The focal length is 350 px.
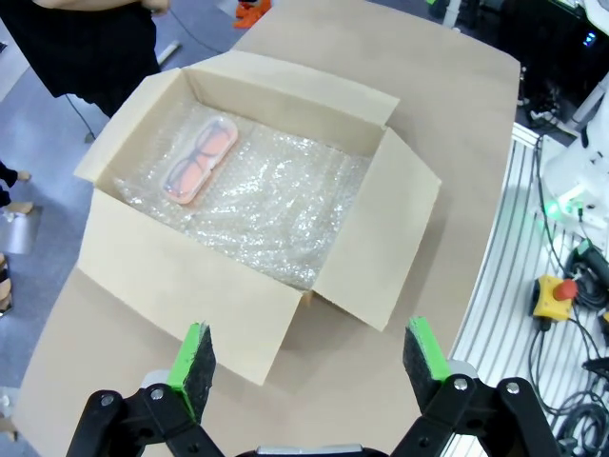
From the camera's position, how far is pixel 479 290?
0.621 metres

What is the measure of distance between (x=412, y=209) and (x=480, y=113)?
0.311 meters

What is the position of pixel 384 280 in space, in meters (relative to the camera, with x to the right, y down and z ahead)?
(0.101, 0.058, 0.420)

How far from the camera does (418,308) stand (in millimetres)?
465

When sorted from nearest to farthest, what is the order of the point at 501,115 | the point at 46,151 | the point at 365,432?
1. the point at 365,432
2. the point at 501,115
3. the point at 46,151

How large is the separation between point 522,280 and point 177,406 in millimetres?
727

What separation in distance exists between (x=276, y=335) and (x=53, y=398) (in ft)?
1.372

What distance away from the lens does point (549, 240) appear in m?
0.636

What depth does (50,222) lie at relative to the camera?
1.451 m

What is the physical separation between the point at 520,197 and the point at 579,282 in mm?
244

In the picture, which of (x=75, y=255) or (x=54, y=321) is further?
(x=75, y=255)

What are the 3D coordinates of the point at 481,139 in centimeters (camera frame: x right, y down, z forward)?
(32.8, -17.4, 56.4)

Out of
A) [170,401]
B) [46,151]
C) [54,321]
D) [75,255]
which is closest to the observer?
[170,401]

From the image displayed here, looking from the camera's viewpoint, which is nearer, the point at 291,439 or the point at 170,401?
the point at 170,401

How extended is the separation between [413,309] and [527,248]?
0.387 meters

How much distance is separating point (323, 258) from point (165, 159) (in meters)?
0.315

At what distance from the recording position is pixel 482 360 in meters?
0.567

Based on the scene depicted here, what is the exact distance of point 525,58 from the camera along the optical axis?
139.3 centimetres

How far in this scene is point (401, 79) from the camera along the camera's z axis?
0.614 m

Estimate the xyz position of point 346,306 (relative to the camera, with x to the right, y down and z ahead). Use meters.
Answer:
(0.049, 0.083, 0.390)

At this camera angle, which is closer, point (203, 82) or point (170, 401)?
point (170, 401)

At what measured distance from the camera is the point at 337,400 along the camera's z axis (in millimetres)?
427

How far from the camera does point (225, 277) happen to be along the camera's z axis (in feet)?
1.305
